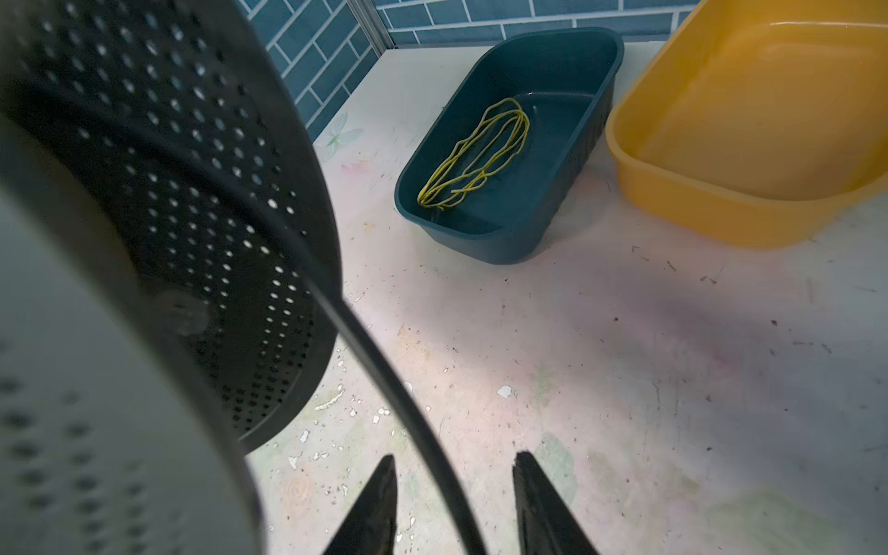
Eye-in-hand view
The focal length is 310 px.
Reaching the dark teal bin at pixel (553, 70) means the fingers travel 4.8 inches to the right, 5.4 inches up and 14.4 inches forward.
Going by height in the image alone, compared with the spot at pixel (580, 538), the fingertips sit higher.
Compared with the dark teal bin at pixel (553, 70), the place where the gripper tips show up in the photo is lower.
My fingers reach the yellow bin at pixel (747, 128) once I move 10.1 inches to the right, 3.3 inches up and 9.2 inches forward.
